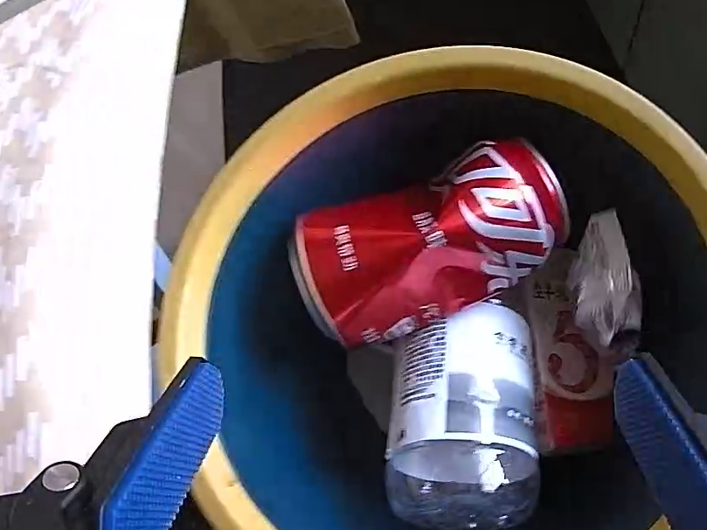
- what length is the red can at (x=380, y=268)
- I'd guess 11.1 cm.
- Quick one: is the red can at (x=380, y=268) under 3 cm wide? Write 1 for yes and 0 for no.
- 0
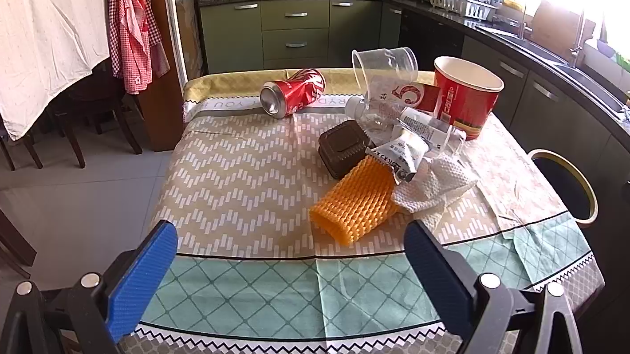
- what length is the red cola can at (x=281, y=97)
- I'd guess 11.5 cm.
